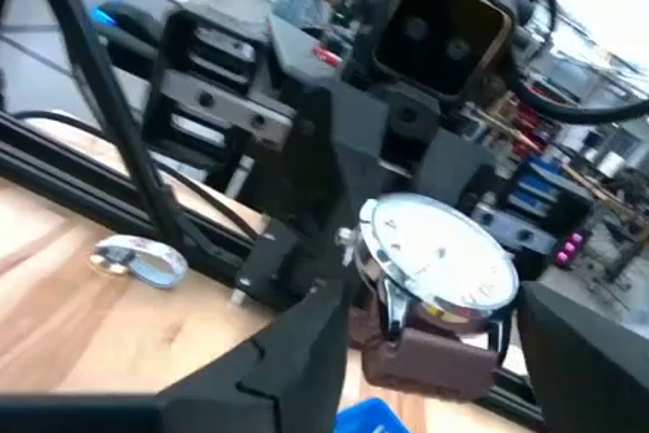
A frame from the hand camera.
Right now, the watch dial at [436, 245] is 15 mm from the gripper tips.
